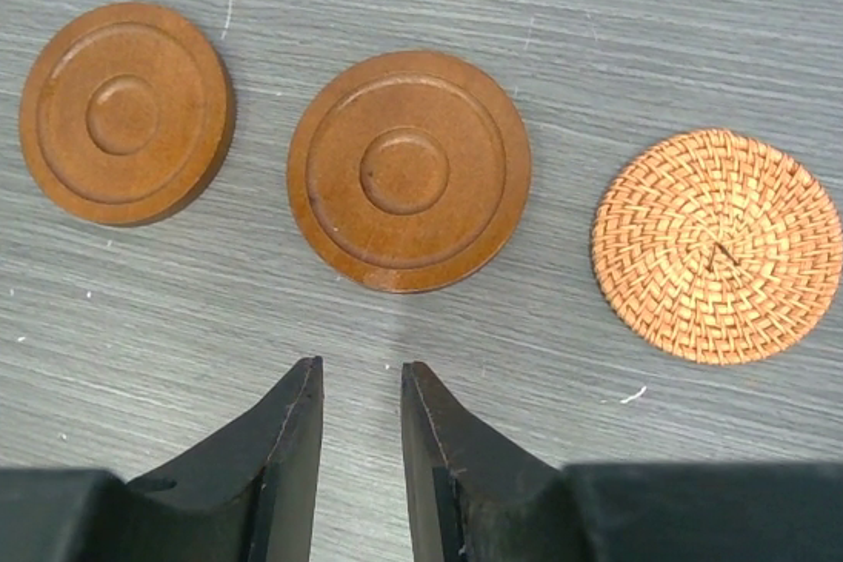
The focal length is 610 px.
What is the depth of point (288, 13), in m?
0.293
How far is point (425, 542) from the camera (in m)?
0.088
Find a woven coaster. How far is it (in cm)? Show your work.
Location: (717, 236)
Edge pixels: (633, 163), (804, 334)
Size in pixels = sqrt((804 - 633)^2 + (334 - 163)^2) = 242 px
True size: about 9.8 cm
Distance from the camera = focal length * true size / size in pixels = 610 * 9.8 / 242 = 24.7 cm
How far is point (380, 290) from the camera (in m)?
0.267
